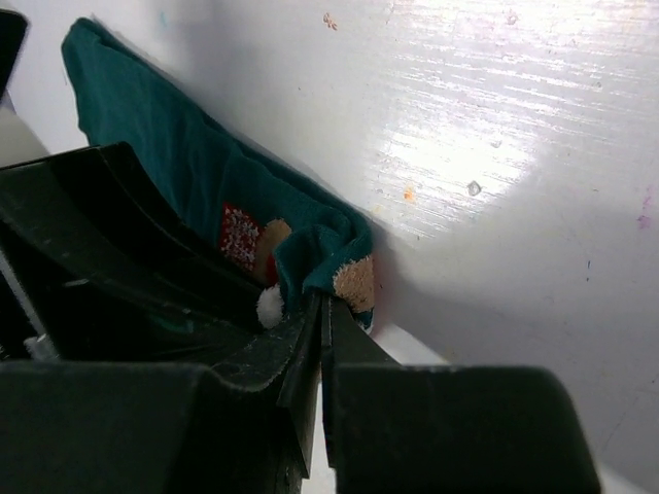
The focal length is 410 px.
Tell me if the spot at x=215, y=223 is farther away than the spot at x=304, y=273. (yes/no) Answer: yes
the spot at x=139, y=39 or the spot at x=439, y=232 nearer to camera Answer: spot at x=439, y=232
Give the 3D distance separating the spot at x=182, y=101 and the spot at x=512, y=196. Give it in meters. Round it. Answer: 0.15
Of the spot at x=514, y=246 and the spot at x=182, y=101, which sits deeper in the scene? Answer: spot at x=182, y=101
